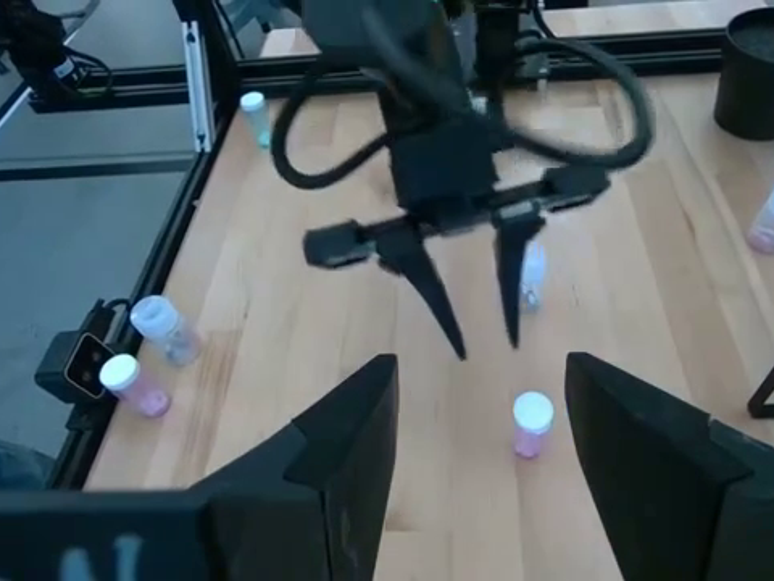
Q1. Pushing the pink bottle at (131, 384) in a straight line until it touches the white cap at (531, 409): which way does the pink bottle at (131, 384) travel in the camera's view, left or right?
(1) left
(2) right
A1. 2

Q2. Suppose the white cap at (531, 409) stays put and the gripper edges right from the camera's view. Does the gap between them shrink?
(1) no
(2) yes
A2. 2

